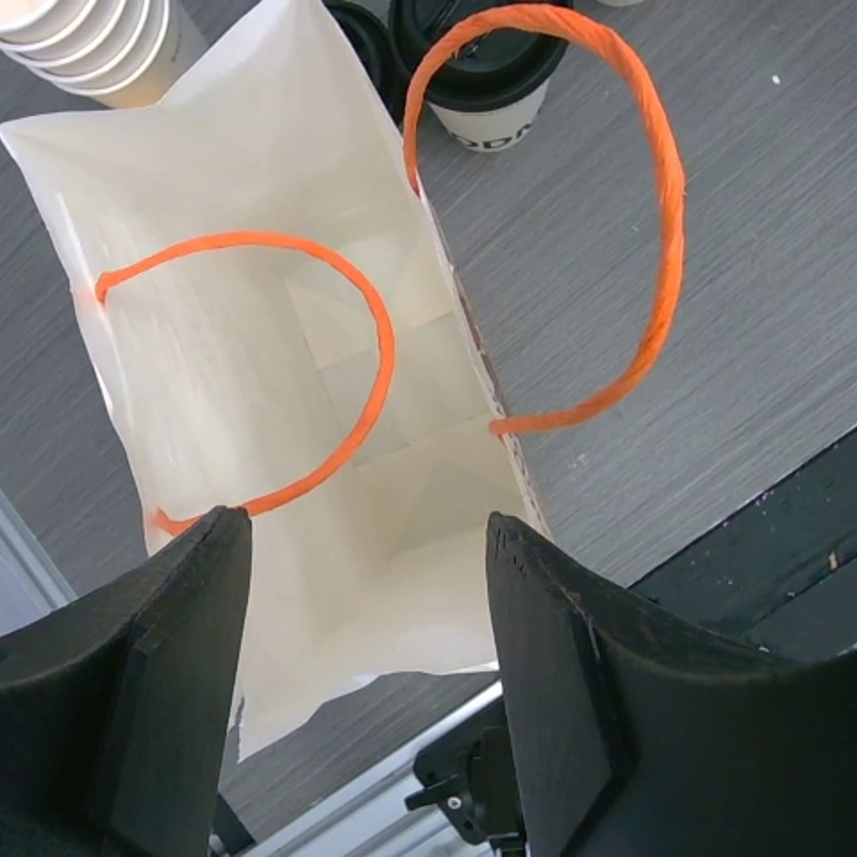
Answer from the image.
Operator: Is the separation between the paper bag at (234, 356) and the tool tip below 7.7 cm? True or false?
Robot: false
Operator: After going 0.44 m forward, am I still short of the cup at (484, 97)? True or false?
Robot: false
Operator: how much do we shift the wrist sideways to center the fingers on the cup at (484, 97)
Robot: Centering the tool tip on the cup at (484, 97) calls for a sideways translation of 2.2 in right.
